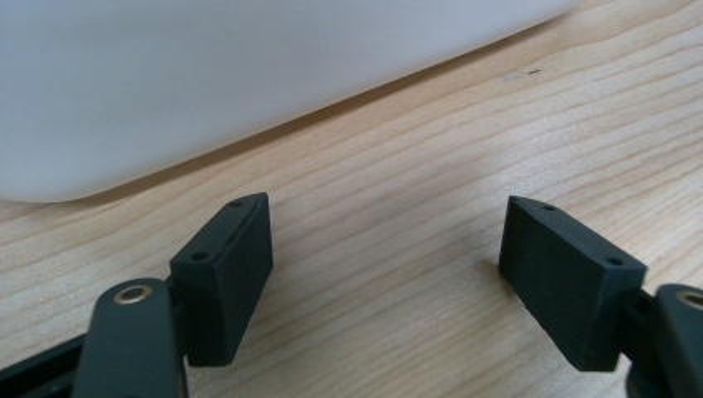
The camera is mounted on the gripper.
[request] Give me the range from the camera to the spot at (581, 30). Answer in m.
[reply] 0.159
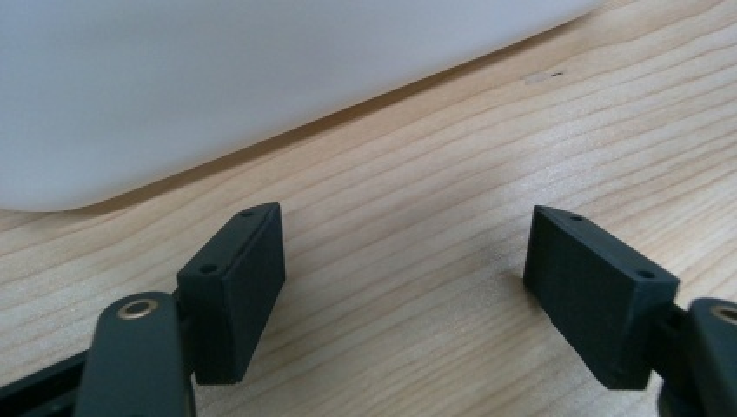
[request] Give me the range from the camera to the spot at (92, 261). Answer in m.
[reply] 0.109
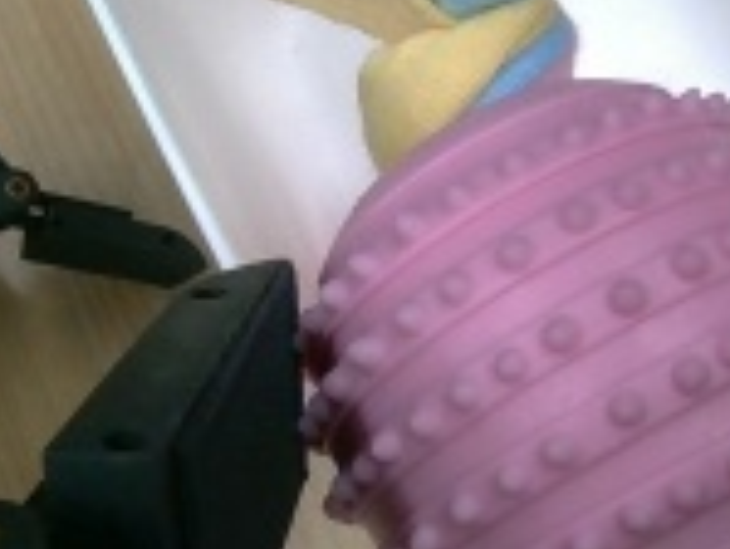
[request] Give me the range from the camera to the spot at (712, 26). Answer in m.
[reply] 0.284
